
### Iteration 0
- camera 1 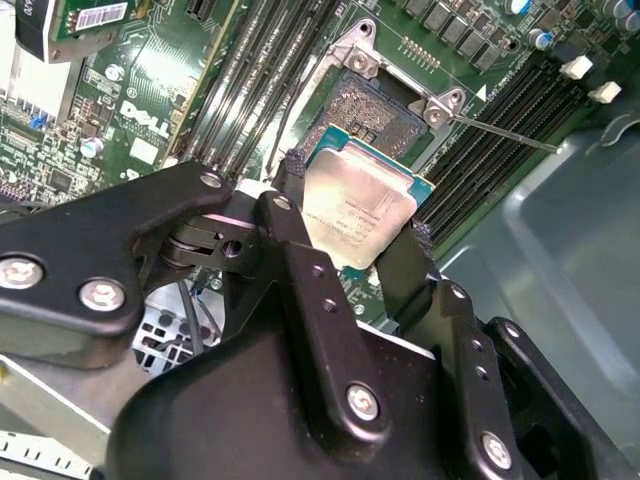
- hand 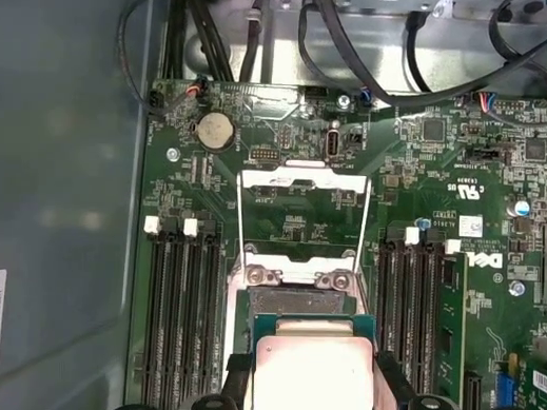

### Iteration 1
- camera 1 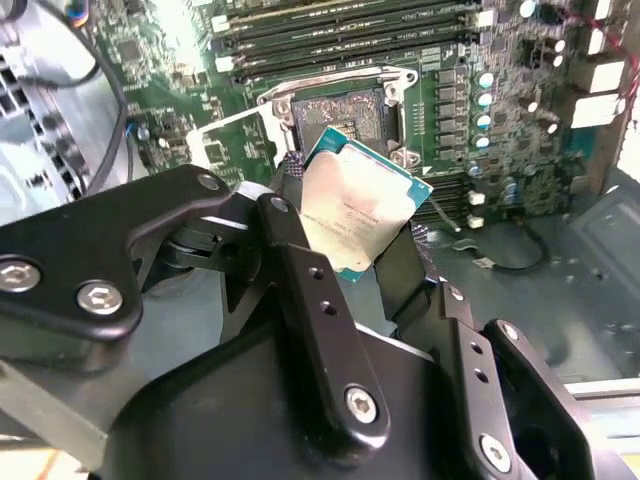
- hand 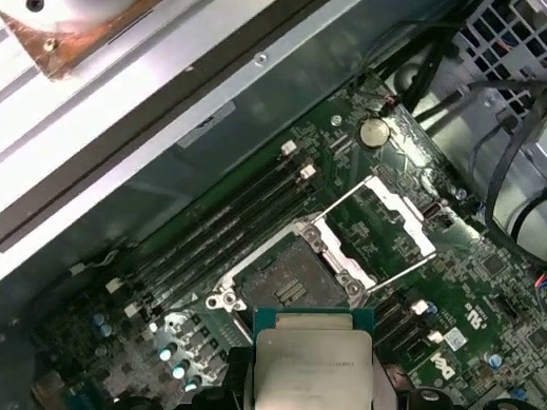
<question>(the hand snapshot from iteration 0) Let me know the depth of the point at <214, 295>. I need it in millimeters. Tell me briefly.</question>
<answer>Looks like 230 millimetres.</answer>
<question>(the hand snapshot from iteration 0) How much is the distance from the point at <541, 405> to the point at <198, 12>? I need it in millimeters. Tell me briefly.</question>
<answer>Estimated: 275 millimetres.</answer>
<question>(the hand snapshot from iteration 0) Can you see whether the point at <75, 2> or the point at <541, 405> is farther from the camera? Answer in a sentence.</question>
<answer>The farther one is the point at <541, 405>.</answer>
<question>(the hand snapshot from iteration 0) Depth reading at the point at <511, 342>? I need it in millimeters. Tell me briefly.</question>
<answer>Somewhere near 223 millimetres.</answer>
